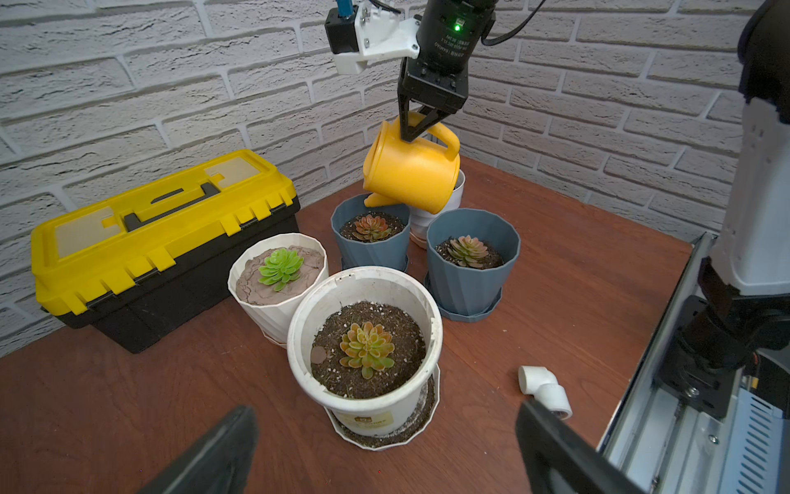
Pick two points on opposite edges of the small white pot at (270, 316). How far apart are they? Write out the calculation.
True size ≈ 14.3 cm
Edges: (252, 318), (301, 234)
Size in pixels = sqrt((301 - 252)^2 + (318 - 234)^2) = 97 px
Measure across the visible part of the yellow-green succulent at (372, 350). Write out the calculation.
True size ≈ 5.7 cm
Edges: (342, 350), (393, 350)
Size in pixels = 393 - 342 = 51 px
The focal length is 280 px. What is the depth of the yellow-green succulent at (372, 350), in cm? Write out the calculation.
Depth = focal length * true size / size in pixels = 280 * 5.7 / 51 = 31.3 cm
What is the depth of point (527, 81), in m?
0.703
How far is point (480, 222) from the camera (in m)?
0.480
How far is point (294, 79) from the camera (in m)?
0.608
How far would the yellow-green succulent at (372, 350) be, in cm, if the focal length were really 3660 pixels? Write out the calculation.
Depth = focal length * true size / size in pixels = 3660 * 5.7 / 51 = 409.1 cm
